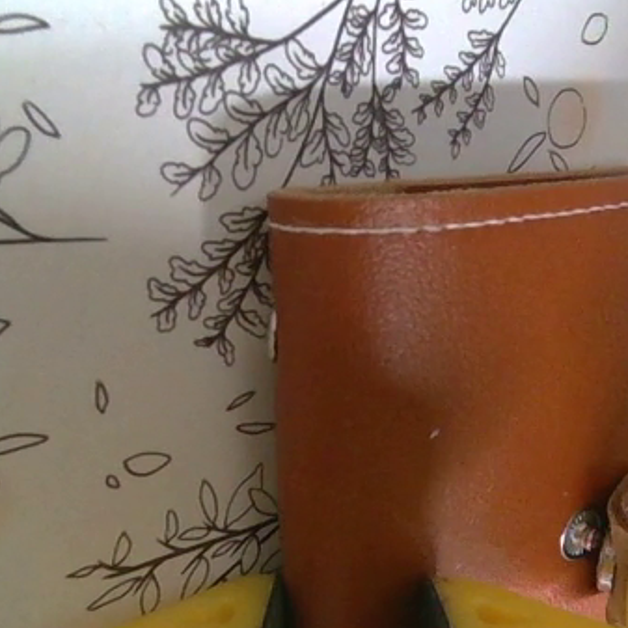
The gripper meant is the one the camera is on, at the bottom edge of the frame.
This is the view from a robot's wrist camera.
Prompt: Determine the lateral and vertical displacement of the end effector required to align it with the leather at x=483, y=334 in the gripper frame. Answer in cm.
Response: 1 cm to the right and 4 cm up

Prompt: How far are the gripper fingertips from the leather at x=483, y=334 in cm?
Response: Roughly 4 cm

